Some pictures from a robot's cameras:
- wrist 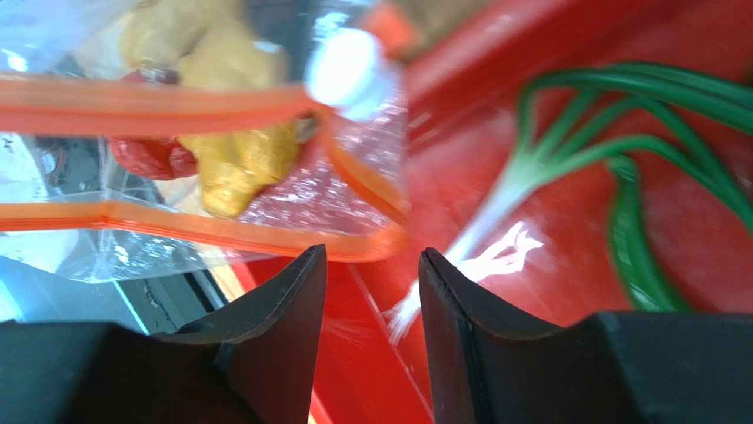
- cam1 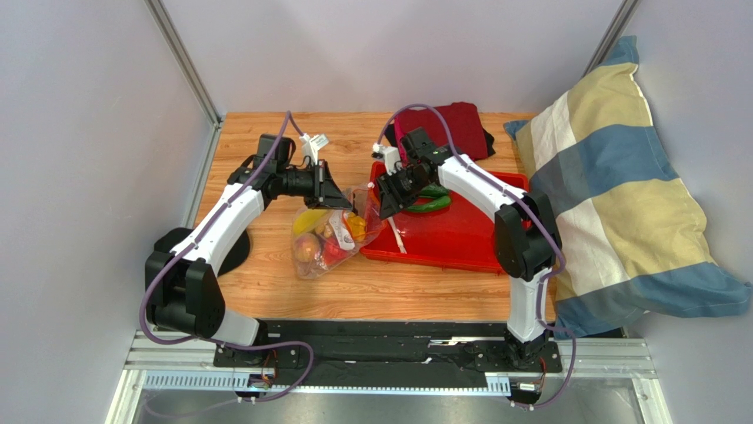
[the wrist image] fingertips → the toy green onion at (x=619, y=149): 0.122 m
